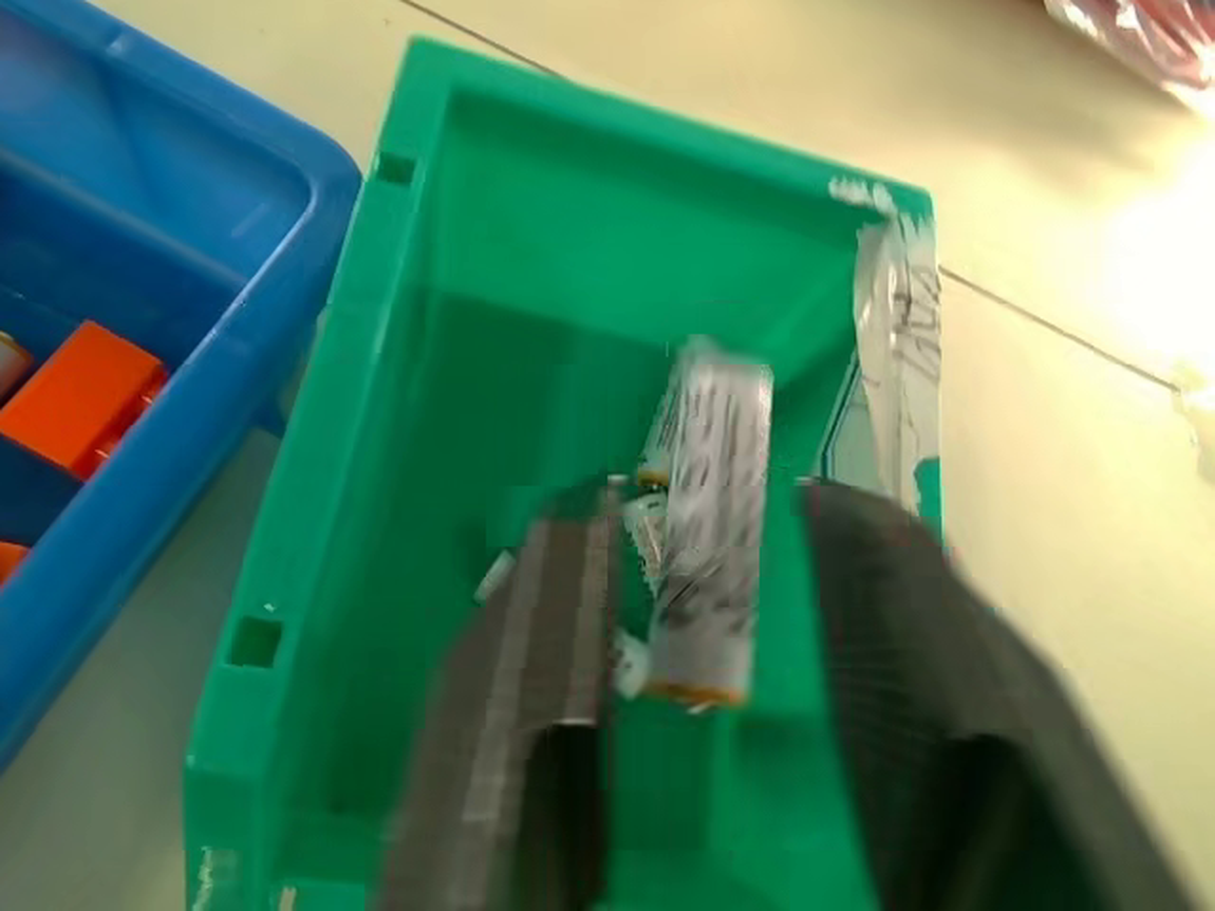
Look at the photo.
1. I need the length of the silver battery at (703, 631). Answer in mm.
73
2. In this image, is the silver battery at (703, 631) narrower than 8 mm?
no
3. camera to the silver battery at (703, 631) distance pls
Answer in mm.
147
